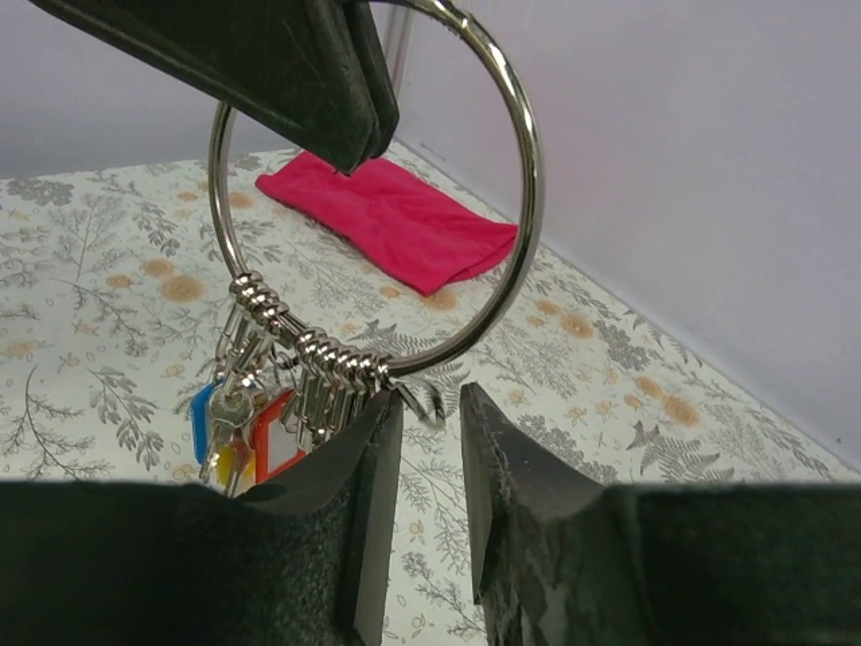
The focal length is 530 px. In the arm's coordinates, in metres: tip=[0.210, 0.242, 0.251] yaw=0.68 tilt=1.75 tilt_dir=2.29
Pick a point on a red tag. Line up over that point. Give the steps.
Red tag: pixel (276, 444)
Where the gripper would land: (432, 394)
Gap right in the image ≈ -0.043 m
Gap up in the image ≈ 0.005 m, after correcting for the viewing angle (in raw pixels, the point is below the landing spot)
Image right, in the arm's axes = (cos(yaw), sin(yaw)) = (cos(0.68), sin(0.68)) = (0.778, 0.629)
Image up, in the arm's axes = (-sin(yaw), cos(yaw)) = (-0.629, 0.778)
Move = gap right × image right + gap up × image up = -0.043 × (0.778, 0.629) + 0.005 × (-0.629, 0.778) = (-0.037, -0.023) m
Goal = tip + move = (0.210, 0.242) + (-0.037, -0.023) = (0.173, 0.219) m
Length of the move = √((-0.037)² + (-0.023)²) = 0.044 m
Lined up already (within 0.02 m)? 0.044 ≥ 0.02, so no
